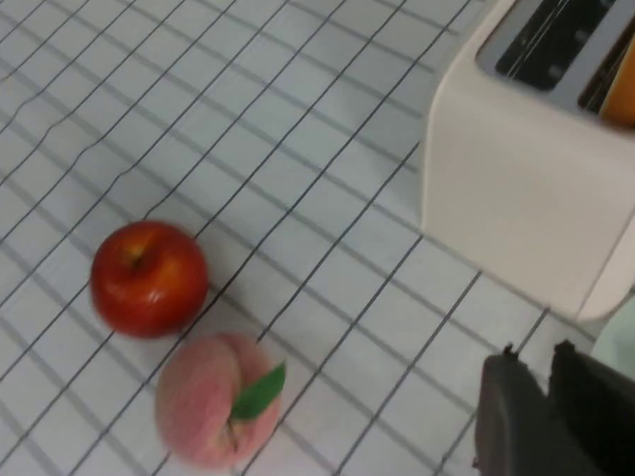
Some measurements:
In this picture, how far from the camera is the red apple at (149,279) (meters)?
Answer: 0.425 m
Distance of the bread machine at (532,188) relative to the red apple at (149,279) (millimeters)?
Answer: 248 mm
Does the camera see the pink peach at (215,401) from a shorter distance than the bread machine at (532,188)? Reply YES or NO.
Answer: NO
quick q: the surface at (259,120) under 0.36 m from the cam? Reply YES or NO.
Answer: NO
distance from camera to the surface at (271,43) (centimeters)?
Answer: 60.7 cm
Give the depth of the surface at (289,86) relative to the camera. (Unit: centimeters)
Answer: 57.5 cm
